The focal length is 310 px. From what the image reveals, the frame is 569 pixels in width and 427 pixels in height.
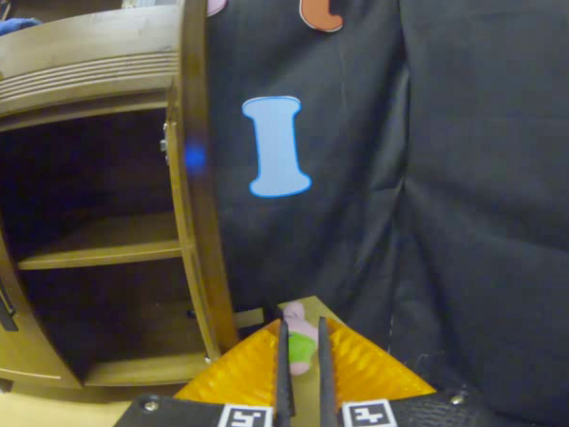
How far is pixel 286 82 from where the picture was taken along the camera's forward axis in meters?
0.805

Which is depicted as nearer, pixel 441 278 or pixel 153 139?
pixel 153 139

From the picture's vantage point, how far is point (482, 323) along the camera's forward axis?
70.0cm

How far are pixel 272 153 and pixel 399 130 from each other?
42.2 centimetres

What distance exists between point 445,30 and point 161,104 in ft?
2.969

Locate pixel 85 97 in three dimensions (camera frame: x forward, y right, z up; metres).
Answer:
(0.286, -0.245, 0.154)

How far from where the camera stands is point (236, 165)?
0.803m

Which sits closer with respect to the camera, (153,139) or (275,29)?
(153,139)

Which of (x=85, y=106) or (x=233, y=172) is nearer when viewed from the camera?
(x=85, y=106)

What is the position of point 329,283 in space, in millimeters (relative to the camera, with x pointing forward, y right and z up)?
(968, 145, -263)

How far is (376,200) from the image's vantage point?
3.072 ft

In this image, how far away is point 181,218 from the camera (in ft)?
1.221

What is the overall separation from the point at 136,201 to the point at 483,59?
3.265ft

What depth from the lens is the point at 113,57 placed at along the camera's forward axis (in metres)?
0.288

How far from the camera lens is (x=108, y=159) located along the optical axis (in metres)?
0.586

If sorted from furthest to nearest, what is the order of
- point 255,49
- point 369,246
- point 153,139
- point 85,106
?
1. point 369,246
2. point 255,49
3. point 153,139
4. point 85,106

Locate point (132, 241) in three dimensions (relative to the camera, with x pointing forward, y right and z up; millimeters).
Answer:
(435, -239, -52)

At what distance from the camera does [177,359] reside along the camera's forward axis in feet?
1.751

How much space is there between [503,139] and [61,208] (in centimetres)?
109.5

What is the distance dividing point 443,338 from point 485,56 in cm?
103.2

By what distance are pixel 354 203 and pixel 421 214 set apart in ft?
0.709

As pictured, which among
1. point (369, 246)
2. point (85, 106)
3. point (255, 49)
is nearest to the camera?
point (85, 106)

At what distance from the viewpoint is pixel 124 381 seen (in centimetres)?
44.1
